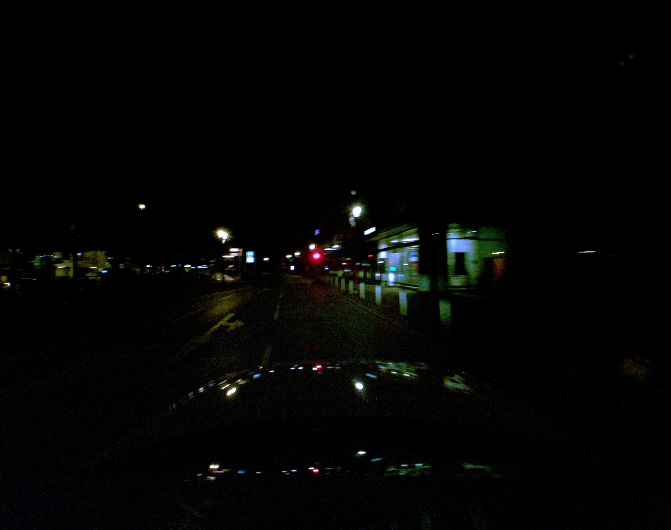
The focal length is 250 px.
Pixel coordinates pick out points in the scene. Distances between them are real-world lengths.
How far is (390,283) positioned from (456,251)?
16.3 feet

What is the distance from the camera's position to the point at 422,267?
44.1ft

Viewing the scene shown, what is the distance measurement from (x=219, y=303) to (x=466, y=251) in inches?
508

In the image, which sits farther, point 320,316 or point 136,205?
point 136,205

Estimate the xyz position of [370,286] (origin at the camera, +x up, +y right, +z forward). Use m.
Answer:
(-1.58, 2.10, 17.51)

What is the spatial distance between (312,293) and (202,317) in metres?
7.07

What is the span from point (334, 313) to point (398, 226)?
21.7 feet

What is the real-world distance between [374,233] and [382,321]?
9.92 meters

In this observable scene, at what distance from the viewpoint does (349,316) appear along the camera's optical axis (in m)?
7.63

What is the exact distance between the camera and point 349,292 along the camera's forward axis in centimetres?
1381

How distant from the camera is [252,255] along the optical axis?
33.6m

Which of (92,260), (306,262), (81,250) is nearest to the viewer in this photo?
(81,250)

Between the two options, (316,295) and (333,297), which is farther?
(316,295)

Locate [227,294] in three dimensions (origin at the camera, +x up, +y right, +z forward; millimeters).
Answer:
(-1902, -7075, 15779)

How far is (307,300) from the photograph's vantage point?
456 inches

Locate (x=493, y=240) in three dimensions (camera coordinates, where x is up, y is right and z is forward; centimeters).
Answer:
(121, 819, 1340)

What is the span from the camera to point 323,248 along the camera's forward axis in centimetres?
3759

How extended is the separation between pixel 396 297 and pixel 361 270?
13.2m

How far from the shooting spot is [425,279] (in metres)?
13.4

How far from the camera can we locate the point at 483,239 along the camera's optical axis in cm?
1324

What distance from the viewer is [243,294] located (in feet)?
51.3

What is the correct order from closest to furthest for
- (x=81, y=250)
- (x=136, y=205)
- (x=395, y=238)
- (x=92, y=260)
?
1. (x=81, y=250)
2. (x=136, y=205)
3. (x=395, y=238)
4. (x=92, y=260)

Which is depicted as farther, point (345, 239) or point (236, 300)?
point (345, 239)
